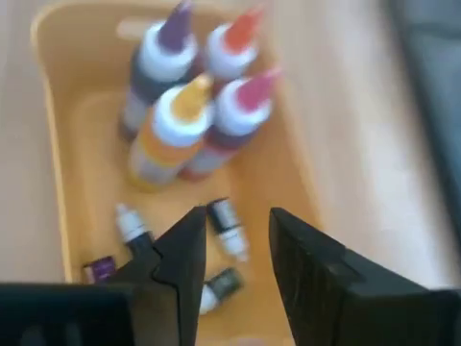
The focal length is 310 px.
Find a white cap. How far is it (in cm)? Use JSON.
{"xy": [237, 123], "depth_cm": 16.9}
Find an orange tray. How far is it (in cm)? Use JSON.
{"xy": [85, 33], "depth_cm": 18.3}
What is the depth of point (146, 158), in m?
0.180
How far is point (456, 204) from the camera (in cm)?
34.6
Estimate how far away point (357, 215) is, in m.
0.297
